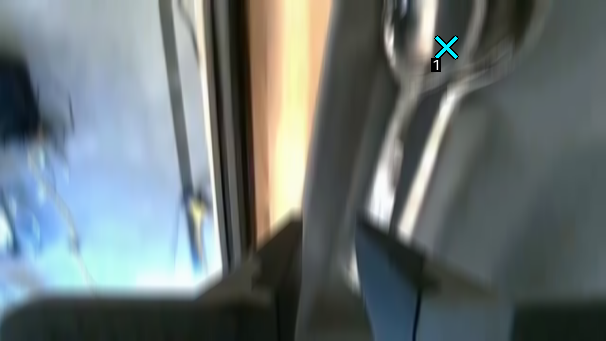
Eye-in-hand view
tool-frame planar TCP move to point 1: 5.1 cm right, 6.1 cm up
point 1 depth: 13.2 cm
